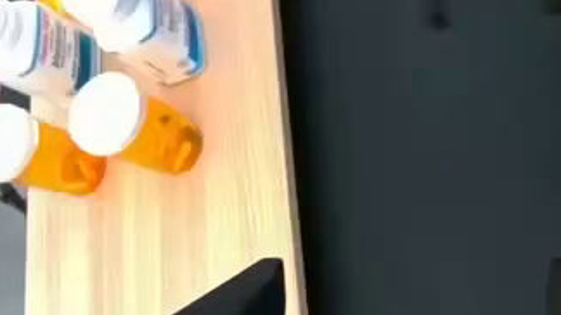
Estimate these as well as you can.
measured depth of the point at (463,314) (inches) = 12.3
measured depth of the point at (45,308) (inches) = 15.0
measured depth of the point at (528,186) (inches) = 12.3
